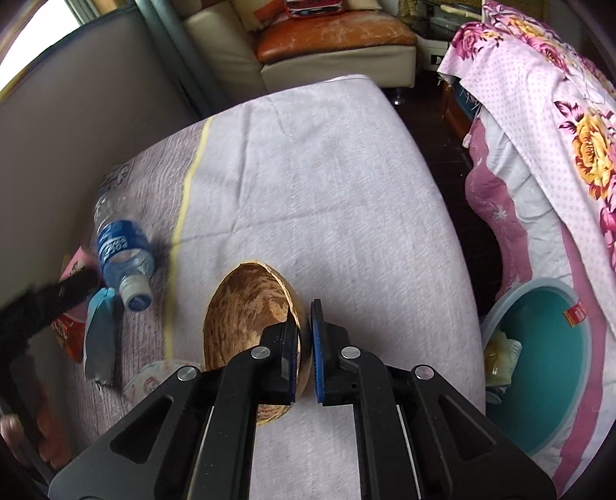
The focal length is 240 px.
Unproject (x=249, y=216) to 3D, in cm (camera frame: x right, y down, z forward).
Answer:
(-5.0, -2.9, 21.0)

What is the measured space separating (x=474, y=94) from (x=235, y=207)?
0.514m

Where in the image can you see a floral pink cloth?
(558, 115)

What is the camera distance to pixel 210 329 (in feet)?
0.474

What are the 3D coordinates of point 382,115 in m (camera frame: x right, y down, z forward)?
(0.090, -0.152, 0.230)

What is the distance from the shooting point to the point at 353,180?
0.660 ft

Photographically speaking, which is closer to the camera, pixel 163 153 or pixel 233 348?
pixel 233 348

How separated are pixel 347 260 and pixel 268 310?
69 mm

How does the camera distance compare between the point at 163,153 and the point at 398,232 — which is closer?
the point at 398,232

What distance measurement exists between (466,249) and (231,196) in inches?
27.79

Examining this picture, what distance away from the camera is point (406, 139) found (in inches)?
8.21

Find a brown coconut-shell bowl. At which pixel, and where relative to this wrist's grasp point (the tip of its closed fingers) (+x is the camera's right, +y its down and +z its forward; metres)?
[250,307], offset (-0.036, 0.003, 0.021)

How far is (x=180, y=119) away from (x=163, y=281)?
3.078ft

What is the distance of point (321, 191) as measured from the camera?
0.204 meters

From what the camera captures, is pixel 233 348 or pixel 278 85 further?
pixel 278 85

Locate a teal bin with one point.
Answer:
(539, 377)

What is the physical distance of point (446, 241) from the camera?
0.160 metres

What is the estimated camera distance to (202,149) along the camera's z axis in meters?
0.278

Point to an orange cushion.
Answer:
(330, 34)

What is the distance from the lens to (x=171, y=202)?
25.0 centimetres

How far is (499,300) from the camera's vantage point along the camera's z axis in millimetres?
179
